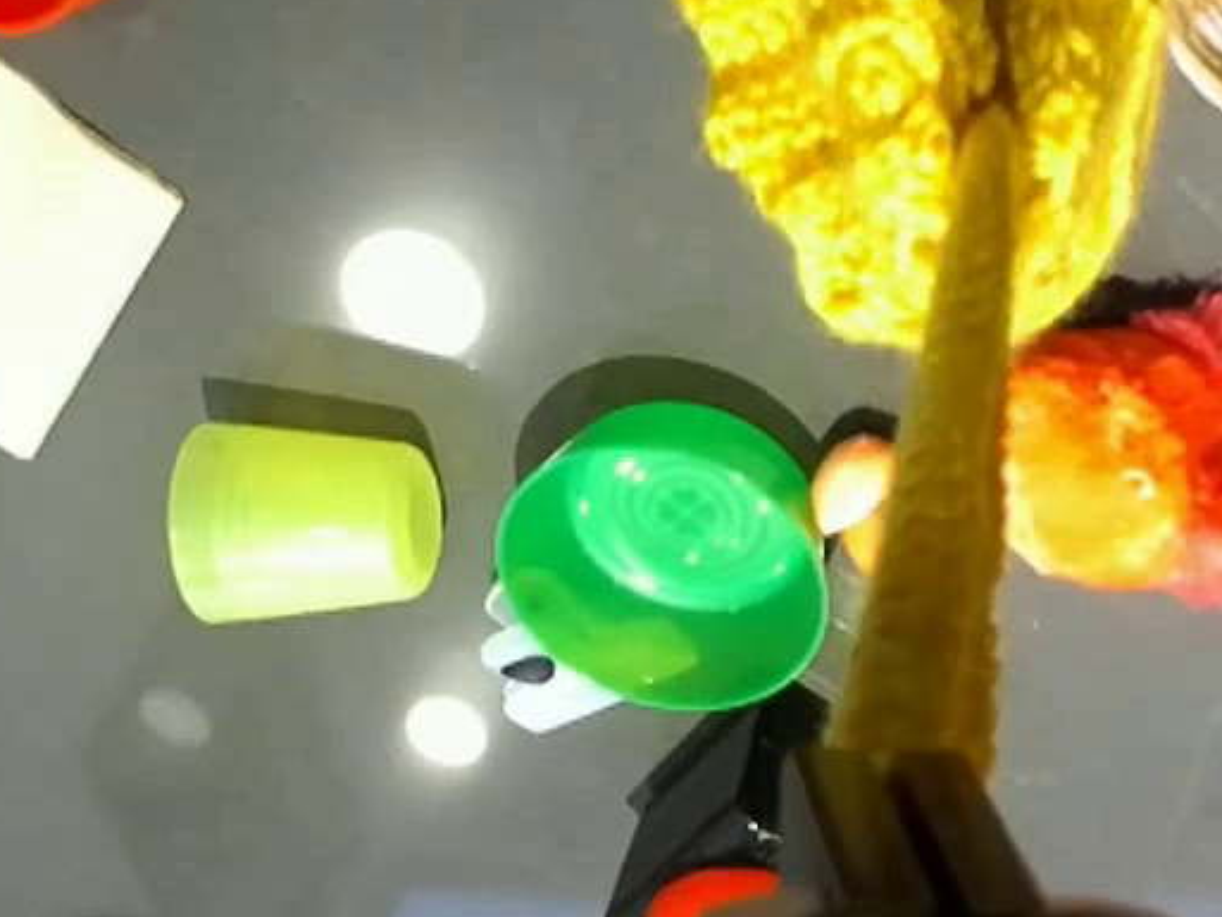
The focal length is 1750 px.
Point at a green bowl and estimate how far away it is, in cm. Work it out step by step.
Position in the image: (656, 544)
Edge pixels: (503, 586), (815, 534)
Size in the image = sqrt((815 - 503)^2 + (586 - 534)^2) = 316 px
Actual size: about 11.5 cm
Depth = focal length * actual size / size in the image = 1750 * 11.5 / 316 = 63.7 cm
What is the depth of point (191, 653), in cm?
78.6
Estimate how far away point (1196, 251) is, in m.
0.521
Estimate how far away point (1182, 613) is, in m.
0.610
